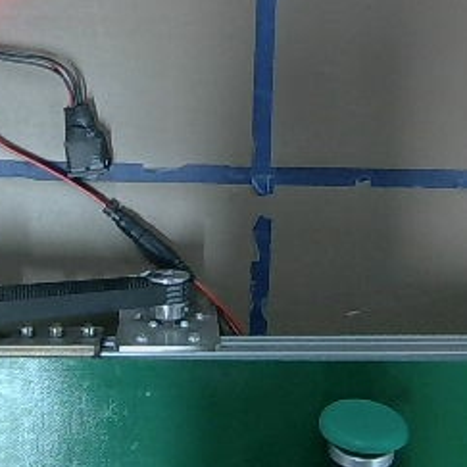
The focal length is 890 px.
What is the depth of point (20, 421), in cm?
41.8
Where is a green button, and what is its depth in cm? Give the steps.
Pixel: (354, 425)
Opposite edges: (319, 427), (406, 427)
Apparent size = 406 − 319 = 87 px
True size ≈ 4.0 cm
Distance from the camera = focal length × true size ÷ apparent size = 890 × 4.0 ÷ 87 = 40.9 cm
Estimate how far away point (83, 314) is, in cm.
42.7
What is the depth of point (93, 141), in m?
0.456
